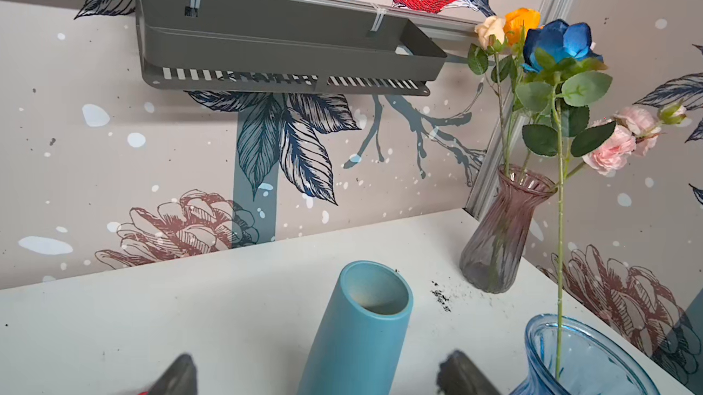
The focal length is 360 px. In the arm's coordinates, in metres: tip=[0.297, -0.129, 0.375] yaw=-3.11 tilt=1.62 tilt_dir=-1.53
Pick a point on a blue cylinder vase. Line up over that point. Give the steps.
Blue cylinder vase: at (358, 342)
Where the gripper would land: below the picture
Error right in the picture ≈ 0.066 m
Error up in the picture ≈ 0.166 m
Picture right, in the arm's axes = (cos(yaw), sin(yaw)) = (cos(-3.11), sin(-3.11)) = (-1.000, -0.032)
Picture up, in the arm's axes = (-sin(yaw), cos(yaw)) = (0.032, -1.000)
Move = error right × picture right + error up × picture up = 0.066 × (-1.000, -0.032) + 0.166 × (0.032, -1.000) = (-0.061, -0.168) m
New position = tip + move = (0.297, -0.129) + (-0.061, -0.168) = (0.236, -0.297) m
Length of the move = √((-0.061)² + (-0.168)²) = 0.179 m
Lined up before moving (within 0.02 m)? 0.179 ≥ 0.02, so no
